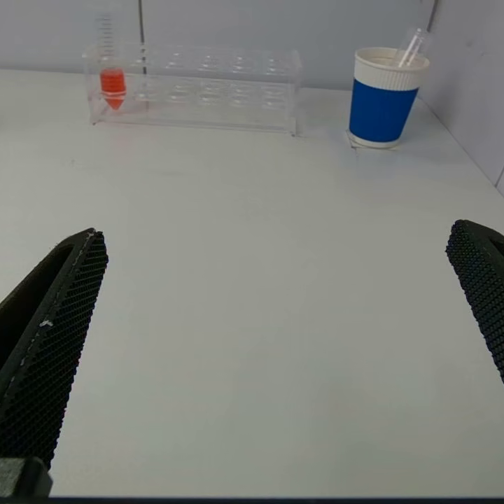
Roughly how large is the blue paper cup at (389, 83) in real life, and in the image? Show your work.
Real size ≈ 11.1 cm
Edge pixels: (384, 148), (393, 48)
Size in the image = √((393 - 384)² + (148 - 48)²) = 100 px
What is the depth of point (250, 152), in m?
0.483
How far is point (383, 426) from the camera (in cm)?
23.9
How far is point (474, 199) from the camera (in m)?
0.434
